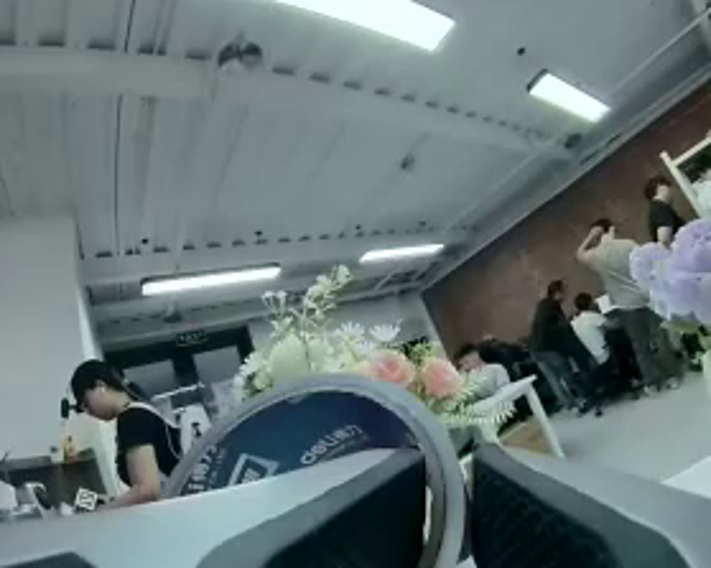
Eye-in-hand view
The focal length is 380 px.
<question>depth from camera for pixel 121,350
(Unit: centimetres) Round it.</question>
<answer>443 cm from the camera.</answer>
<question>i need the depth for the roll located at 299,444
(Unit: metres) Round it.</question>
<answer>0.13 m from the camera.</answer>
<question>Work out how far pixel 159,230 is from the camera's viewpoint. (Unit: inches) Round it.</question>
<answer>Approximately 123 in.</answer>
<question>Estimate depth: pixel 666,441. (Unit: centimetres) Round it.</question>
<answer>Roughly 184 cm.</answer>
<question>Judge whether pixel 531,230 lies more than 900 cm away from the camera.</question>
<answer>Nope.</answer>
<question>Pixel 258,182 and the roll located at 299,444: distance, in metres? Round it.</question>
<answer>I'd say 3.07 m.</answer>
